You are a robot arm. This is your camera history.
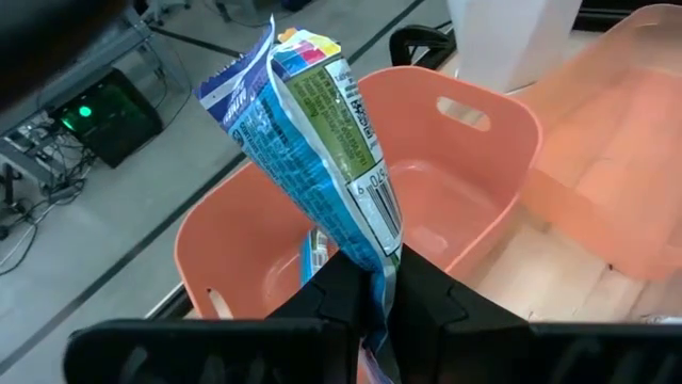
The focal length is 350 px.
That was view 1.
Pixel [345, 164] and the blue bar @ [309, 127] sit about 11 mm from each other.
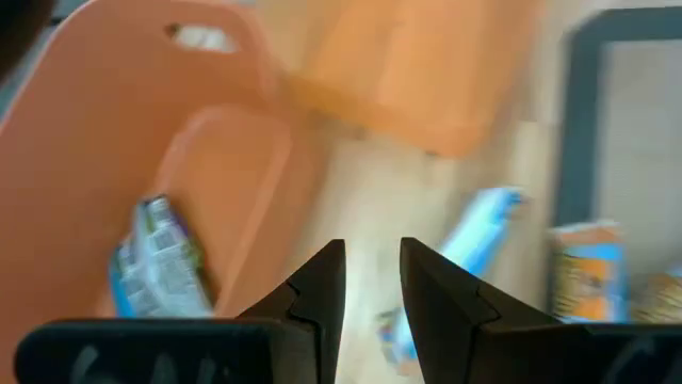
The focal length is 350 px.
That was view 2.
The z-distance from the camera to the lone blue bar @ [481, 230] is 197 mm.
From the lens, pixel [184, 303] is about 254 mm away.
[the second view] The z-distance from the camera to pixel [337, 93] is 259 mm.
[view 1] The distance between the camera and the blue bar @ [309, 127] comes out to 70 mm.
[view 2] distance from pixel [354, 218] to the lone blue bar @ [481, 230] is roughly 91 mm
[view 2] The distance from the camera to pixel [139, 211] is 288 mm.
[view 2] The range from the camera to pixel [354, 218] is 254 mm.
